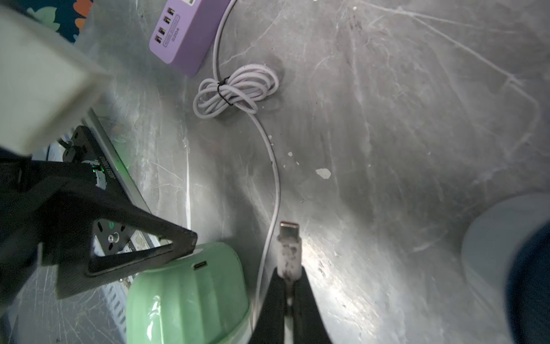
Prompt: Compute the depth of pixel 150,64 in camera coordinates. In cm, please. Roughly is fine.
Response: It's roughly 27 cm from the lens.

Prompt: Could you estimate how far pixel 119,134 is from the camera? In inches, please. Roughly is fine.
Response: About 11 in from the camera.

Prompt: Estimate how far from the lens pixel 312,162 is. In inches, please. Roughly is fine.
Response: It's roughly 7 in from the lens.

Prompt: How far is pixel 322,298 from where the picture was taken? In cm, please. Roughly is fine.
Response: The depth is 17 cm.

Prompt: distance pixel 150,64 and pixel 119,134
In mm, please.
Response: Close to 109 mm.

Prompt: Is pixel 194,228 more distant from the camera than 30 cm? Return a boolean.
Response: false

